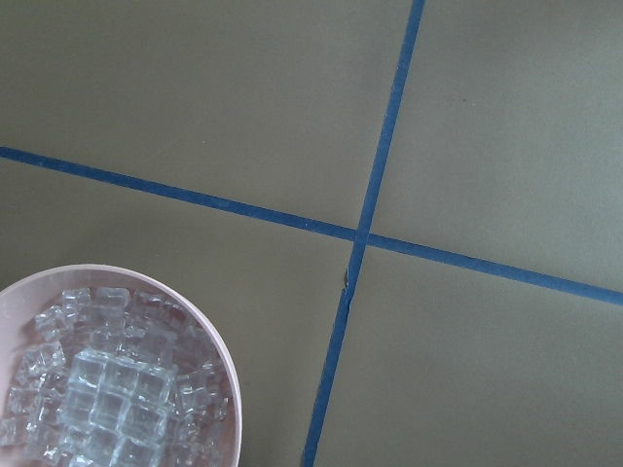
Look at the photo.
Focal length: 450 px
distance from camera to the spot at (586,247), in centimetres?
36.7 centimetres
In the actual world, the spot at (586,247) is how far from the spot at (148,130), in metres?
0.384 metres
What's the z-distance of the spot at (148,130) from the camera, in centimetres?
39.7 centimetres
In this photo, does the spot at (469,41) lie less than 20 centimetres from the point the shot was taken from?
no
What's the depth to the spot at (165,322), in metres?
0.331 metres
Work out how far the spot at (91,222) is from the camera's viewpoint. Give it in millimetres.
391 millimetres
